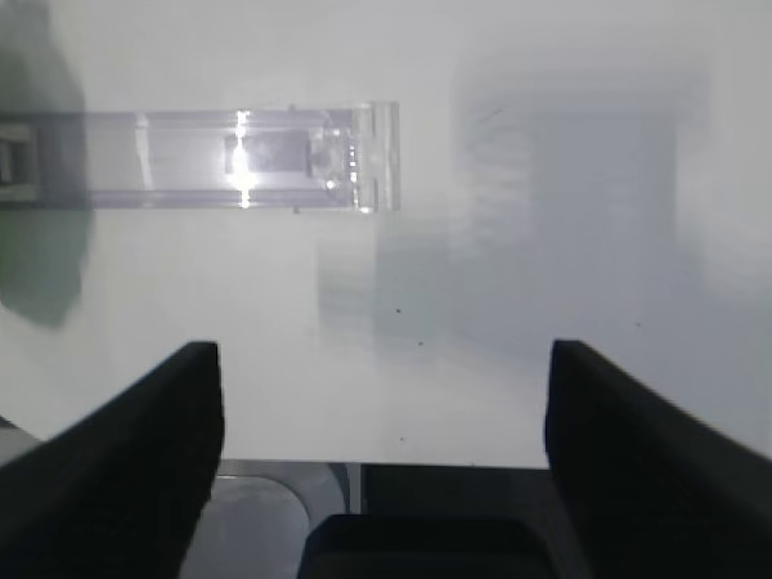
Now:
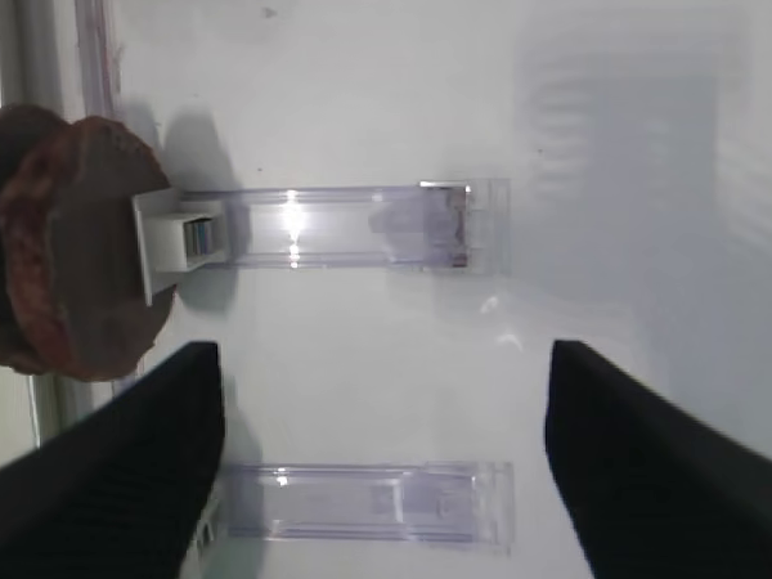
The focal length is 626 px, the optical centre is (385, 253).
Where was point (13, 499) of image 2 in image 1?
on the gripper
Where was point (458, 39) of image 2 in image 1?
out of view
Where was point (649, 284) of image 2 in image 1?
out of view
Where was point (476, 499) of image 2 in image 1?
[358, 155]
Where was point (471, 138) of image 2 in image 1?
out of view
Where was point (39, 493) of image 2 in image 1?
on the gripper
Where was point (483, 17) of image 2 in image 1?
out of view
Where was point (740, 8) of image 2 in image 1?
out of view
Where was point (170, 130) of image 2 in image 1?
out of view
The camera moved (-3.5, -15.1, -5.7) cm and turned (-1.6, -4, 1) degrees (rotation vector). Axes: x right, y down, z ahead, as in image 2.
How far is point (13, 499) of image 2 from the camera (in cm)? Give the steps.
In image 1: it moves with the camera, so can't triangulate
Depth by eye: about 6.8 cm
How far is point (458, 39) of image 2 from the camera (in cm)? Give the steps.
In image 1: out of view, so can't triangulate
Depth by eye: about 25.0 cm
